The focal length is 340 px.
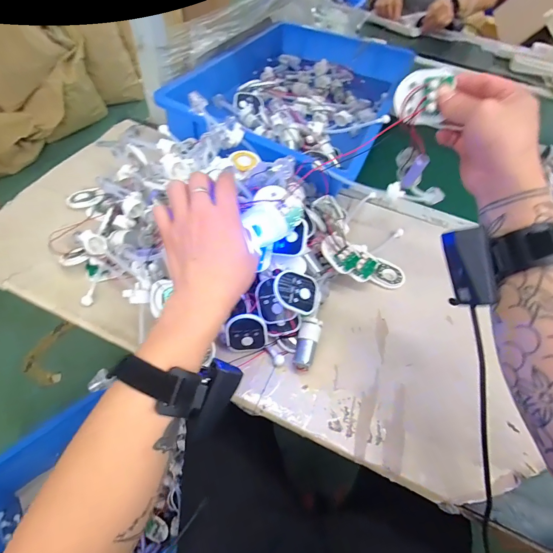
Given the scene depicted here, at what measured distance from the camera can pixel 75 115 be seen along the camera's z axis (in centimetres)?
204.8

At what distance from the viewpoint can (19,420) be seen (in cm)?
108.3

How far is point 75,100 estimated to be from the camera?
2007 mm

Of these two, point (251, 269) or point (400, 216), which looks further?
point (400, 216)

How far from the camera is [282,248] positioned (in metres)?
0.419

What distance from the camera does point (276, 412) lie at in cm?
39.2

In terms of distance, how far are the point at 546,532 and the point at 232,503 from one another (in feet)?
1.153

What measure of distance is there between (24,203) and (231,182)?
18.31 inches

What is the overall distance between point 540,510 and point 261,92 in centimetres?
82.9

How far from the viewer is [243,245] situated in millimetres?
313

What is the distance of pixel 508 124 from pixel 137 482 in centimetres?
42.0

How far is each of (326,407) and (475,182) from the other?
0.289 m

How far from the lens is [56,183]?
2.043ft

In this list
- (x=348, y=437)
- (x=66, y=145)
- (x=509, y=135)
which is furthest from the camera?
(x=66, y=145)

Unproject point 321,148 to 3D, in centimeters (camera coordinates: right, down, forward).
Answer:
(8.4, -23.9, 63.5)

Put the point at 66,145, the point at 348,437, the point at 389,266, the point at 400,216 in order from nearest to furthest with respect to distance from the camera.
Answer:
1. the point at 348,437
2. the point at 389,266
3. the point at 400,216
4. the point at 66,145

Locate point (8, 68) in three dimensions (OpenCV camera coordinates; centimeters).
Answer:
(-144.9, -112.5, 183.8)

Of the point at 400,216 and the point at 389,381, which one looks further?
the point at 400,216

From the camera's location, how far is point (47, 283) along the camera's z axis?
0.471 meters

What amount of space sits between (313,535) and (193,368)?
0.314m

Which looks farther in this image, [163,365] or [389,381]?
[389,381]

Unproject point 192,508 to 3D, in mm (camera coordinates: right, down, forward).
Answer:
(-119, 328, 482)

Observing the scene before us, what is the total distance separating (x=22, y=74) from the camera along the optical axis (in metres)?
1.893
